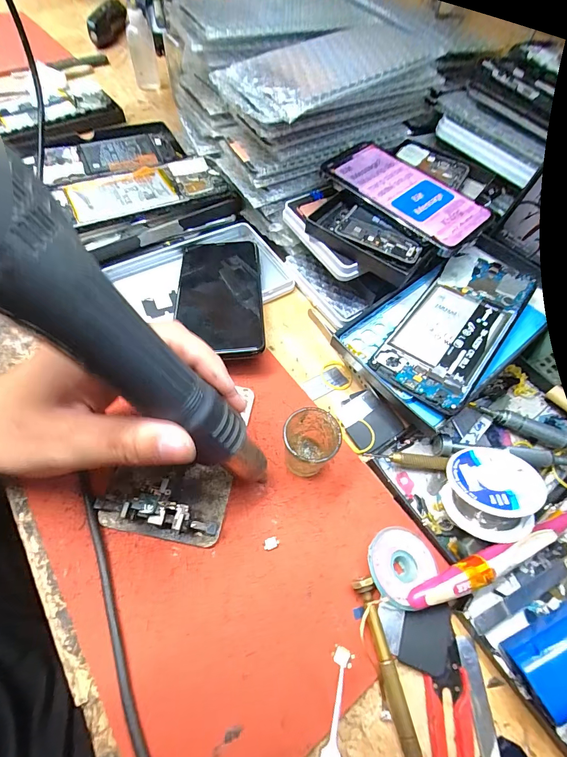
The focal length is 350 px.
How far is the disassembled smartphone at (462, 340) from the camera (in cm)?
27.1
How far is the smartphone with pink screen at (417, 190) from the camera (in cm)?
29.0
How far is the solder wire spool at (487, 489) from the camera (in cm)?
23.0
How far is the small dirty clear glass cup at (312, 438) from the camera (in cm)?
23.9
